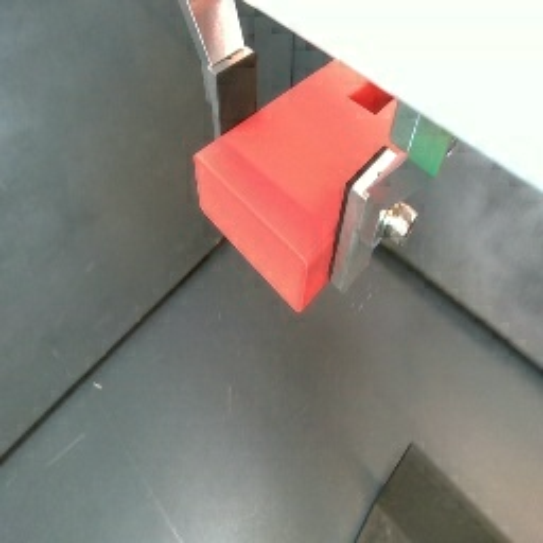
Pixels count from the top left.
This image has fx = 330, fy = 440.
<question>What's the straight distance from point (x=302, y=45) over to point (x=164, y=406)?
a: 3.6cm
b: 14.9cm
c: 7.4cm
d: 30.1cm</question>
<answer>d</answer>
<question>What's the straight distance from point (x=232, y=285) over to point (x=272, y=418)?
a: 18.5cm
b: 10.0cm</question>
<answer>b</answer>
<question>What's the straight distance from point (x=136, y=179) over to point (x=510, y=204)?
a: 15.4cm
b: 122.0cm
c: 61.2cm
d: 30.7cm</question>
<answer>d</answer>
<question>What's the z-distance of point (x=136, y=179) from the camera?
a: 14.2cm
b: 28.0cm</question>
<answer>b</answer>
<question>Report the depth value at point (x=510, y=204).
a: 26.6cm
b: 44.4cm
c: 74.1cm
d: 123.6cm</question>
<answer>a</answer>
<question>From the camera, how far is point (x=164, y=406)?
a: 3.0cm
b: 6.2cm
c: 26.0cm
d: 12.7cm</question>
<answer>c</answer>
<question>How far away does point (x=232, y=285) sit from the point where this was shot?
a: 30.9cm
b: 15.8cm</question>
<answer>a</answer>
